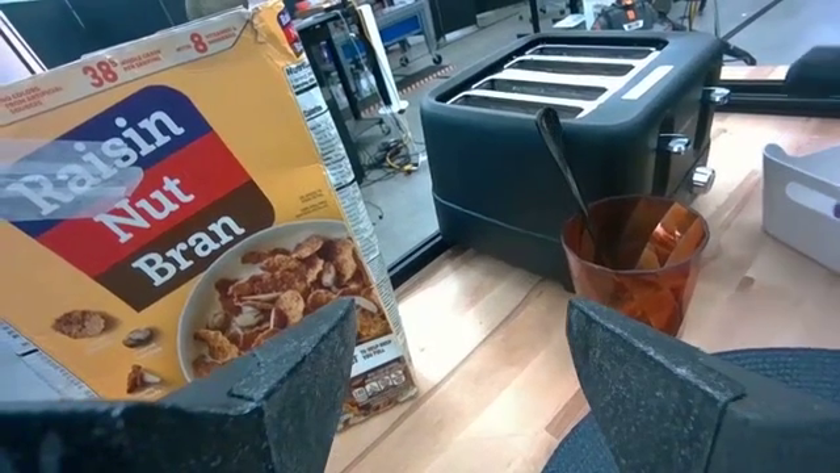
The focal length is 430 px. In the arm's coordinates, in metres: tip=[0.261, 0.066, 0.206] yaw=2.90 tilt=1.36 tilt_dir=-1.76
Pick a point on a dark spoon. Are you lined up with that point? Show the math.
Dark spoon: pixel (558, 157)
Going straight down, the gripper lands: below the image
Error right in the image ≈ 0.075 m
Error up in the image ≈ 0.209 m
Image right, in the arm's axes = (cos(yaw), sin(yaw)) = (cos(2.90), sin(2.90)) = (-0.971, 0.239)
Image up, in the arm's axes = (-sin(yaw), cos(yaw)) = (-0.239, -0.971)
Move = error right * image right + error up * image up = 0.075 * (-0.971, 0.239) + 0.209 * (-0.239, -0.971) = (-0.123, -0.185) m
Goal = tip + move = (0.261, 0.066) + (-0.123, -0.185) = (0.138, -0.119) m
Distance to move = sqrt((-0.123)^2 + (-0.185)^2) = 0.222 m
Lined up (within 0.02 m)? 0.222 >= 0.02, so no
